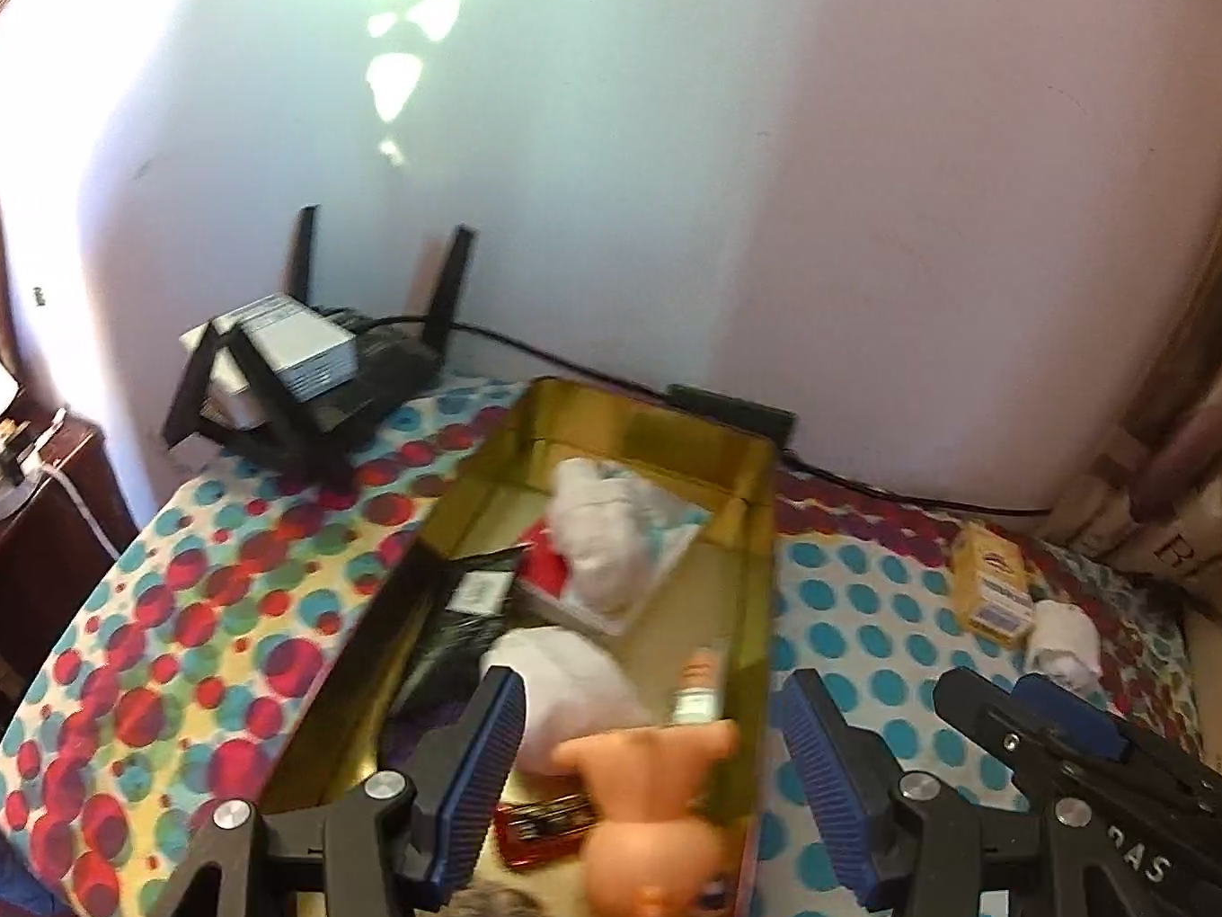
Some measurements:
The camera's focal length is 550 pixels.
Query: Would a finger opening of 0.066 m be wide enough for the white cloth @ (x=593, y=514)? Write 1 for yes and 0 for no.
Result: 1
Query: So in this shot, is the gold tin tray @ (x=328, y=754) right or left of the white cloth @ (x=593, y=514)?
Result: left
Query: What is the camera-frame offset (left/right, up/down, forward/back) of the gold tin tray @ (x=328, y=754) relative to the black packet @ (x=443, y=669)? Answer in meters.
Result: left: 0.041, then down: 0.031, then back: 0.028
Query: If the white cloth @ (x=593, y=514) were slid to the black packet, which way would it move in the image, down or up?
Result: down
